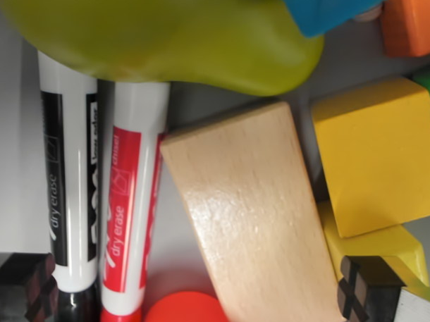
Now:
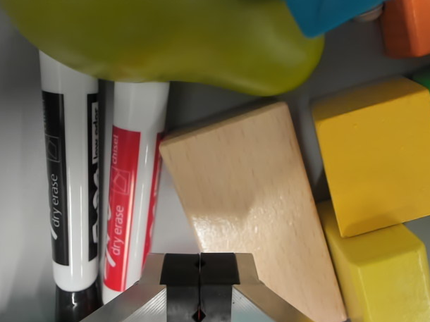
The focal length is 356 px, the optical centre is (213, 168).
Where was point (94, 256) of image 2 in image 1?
[92, 256]
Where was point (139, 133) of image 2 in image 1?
[139, 133]
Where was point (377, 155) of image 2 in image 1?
[378, 155]
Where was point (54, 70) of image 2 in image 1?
[53, 70]
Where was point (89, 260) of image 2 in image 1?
[88, 260]
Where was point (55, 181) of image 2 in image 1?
[53, 181]
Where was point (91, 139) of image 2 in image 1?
[90, 139]
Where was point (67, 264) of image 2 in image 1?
[66, 265]
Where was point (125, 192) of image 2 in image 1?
[126, 192]
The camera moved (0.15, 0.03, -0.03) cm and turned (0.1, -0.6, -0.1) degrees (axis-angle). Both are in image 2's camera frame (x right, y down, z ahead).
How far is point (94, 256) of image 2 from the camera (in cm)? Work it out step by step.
Match in image 1: (92, 256)
Lens distortion: small
Corrected for the turn = (92, 256) rotated by (-0.1, 0.6, 0.1) degrees = (96, 256)
Disparity in x = 96 - 94 = 2 px, too small to triangulate
Estimated depth ≈ 14.1 cm
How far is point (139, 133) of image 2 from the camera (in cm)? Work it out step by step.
Match in image 1: (139, 133)
Lens distortion: small
Corrected for the turn = (139, 133) rotated by (-0.1, 0.6, 0.1) degrees = (143, 134)
Disparity in x = 143 - 139 = 4 px, too small to triangulate
Estimated depth ≈ 12.3 cm
